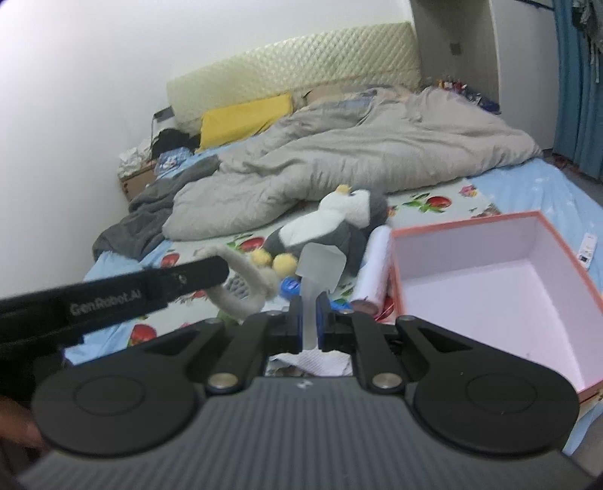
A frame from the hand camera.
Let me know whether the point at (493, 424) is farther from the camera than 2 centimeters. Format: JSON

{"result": true}

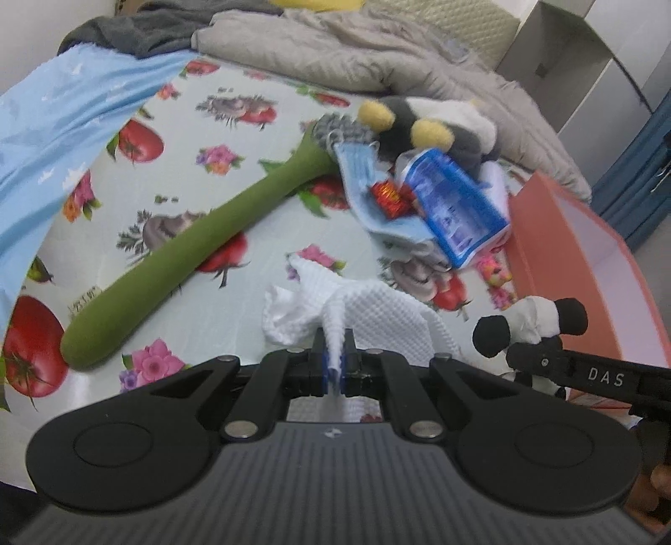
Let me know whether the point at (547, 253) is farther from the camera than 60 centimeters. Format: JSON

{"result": false}

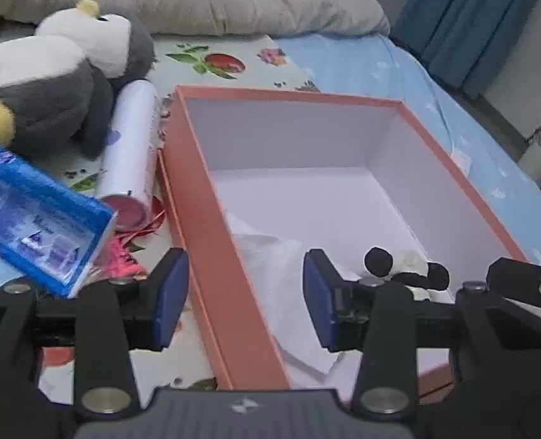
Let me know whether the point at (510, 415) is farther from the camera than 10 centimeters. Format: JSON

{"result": false}

